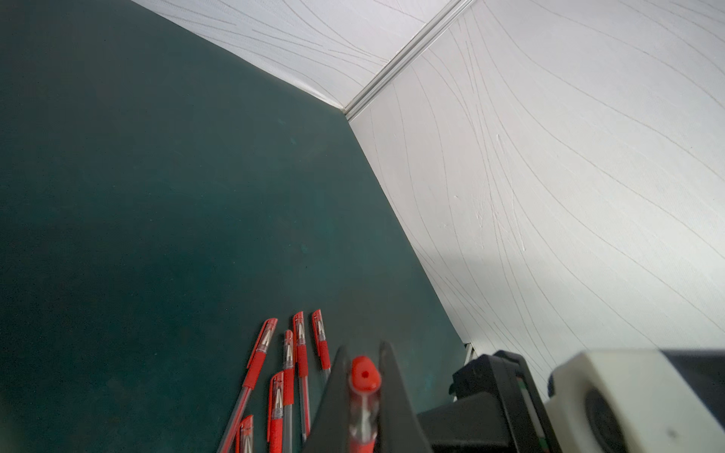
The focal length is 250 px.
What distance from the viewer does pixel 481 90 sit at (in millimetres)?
622

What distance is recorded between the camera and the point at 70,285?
17.4cm

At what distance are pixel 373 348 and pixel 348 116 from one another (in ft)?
2.114

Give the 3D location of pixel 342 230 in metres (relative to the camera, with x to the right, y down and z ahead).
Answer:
(-0.029, 0.020, 0.459)

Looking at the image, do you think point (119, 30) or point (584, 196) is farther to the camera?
point (584, 196)

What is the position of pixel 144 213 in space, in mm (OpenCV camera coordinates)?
(-194, -4, 229)

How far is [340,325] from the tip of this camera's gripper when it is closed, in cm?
27.0

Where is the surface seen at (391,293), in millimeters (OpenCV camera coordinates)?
(62, 134, 485)

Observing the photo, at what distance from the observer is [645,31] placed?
46.8 cm

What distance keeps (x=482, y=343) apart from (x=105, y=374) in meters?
0.691

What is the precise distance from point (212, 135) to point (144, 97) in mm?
74

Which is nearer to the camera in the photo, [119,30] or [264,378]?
[264,378]

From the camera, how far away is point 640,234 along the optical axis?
0.478 metres

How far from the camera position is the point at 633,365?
7.8 centimetres

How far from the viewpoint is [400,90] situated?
28.97 inches

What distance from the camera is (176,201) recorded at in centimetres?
25.7

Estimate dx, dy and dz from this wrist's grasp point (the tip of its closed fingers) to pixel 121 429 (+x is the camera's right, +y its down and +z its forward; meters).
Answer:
(-0.153, 0.076, 0.067)

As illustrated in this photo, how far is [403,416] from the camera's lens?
6.3cm

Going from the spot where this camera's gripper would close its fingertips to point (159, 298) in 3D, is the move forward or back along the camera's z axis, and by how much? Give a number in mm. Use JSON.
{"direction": "forward", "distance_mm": 114}

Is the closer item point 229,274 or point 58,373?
point 58,373

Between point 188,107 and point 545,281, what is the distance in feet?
2.366

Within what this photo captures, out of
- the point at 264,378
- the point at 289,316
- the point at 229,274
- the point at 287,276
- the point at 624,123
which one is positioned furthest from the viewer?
the point at 624,123

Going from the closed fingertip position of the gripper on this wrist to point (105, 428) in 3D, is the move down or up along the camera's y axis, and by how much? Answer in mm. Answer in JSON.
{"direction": "down", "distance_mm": 72}

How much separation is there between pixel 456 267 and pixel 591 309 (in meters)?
0.269

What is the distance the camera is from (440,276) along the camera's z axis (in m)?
0.682

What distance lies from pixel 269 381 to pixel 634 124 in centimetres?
72.4

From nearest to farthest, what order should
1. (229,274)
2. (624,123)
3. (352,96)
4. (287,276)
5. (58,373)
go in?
(58,373)
(229,274)
(287,276)
(624,123)
(352,96)
